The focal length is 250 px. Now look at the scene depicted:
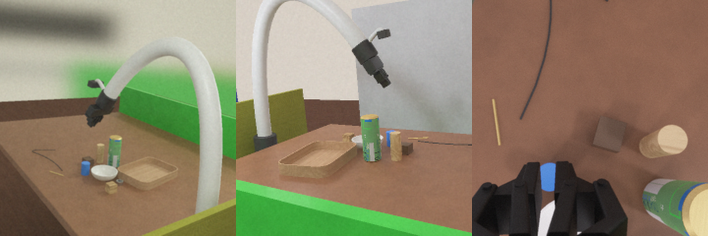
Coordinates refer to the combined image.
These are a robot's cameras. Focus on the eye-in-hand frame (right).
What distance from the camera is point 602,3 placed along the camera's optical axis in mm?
396

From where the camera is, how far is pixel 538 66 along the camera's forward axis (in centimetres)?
36.8

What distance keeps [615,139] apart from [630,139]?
0.131ft

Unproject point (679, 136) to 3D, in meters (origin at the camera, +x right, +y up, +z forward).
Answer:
(0.096, -0.020, 0.274)

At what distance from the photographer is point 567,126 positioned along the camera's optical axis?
0.351 m

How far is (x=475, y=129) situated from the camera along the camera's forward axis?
343 mm

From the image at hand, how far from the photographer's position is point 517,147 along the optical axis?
34.1 cm

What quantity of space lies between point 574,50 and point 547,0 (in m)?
0.096

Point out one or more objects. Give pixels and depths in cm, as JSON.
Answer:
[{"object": "cylinder", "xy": [547, 176], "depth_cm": 28.8}, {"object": "can", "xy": [696, 208], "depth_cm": 20.7}]

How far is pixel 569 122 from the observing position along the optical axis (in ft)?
1.156

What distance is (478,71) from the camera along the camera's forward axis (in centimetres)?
36.1

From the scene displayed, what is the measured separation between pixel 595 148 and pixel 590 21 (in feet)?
0.644

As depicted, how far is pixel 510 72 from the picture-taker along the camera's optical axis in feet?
1.194

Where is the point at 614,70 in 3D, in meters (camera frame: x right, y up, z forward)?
(0.036, 0.071, 0.373)
